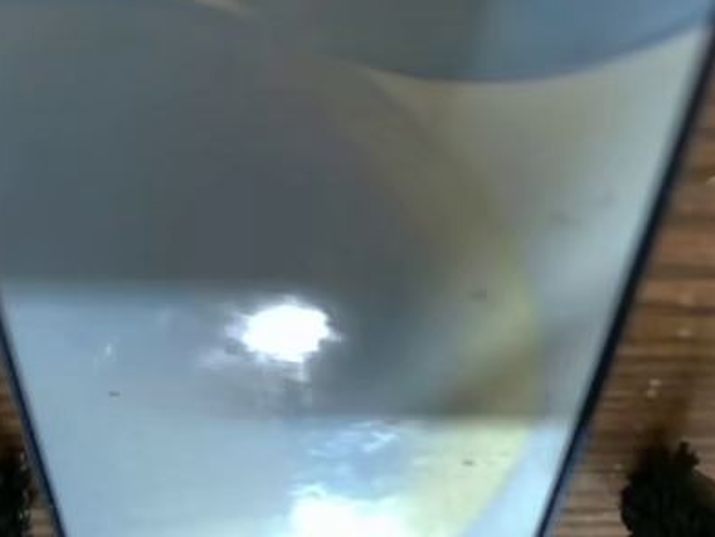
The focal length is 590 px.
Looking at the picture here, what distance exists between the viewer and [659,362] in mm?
86

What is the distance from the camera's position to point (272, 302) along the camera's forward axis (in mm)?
73

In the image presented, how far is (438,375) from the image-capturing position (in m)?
0.08

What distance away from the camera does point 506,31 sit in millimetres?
59

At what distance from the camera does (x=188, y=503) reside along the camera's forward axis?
0.09 metres

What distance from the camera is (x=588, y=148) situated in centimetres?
6.6

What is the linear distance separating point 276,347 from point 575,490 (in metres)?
0.06

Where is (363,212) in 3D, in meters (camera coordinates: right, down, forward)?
(0.001, -0.006, 0.068)

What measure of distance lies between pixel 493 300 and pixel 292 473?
0.129 ft

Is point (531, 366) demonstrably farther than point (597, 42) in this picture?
Yes

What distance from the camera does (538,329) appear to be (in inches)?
3.08

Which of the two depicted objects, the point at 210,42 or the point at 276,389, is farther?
the point at 276,389

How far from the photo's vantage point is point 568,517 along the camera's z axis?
4.01 inches

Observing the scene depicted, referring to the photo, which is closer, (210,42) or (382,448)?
(210,42)

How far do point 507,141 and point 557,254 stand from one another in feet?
0.05

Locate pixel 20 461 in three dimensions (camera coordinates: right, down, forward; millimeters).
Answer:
(-52, 30, 87)

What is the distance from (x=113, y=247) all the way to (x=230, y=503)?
45 millimetres

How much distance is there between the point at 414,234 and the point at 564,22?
0.086 ft

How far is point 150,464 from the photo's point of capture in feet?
0.28

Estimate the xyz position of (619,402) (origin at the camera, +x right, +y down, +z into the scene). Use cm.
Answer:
(3.8, 2.0, 8.9)
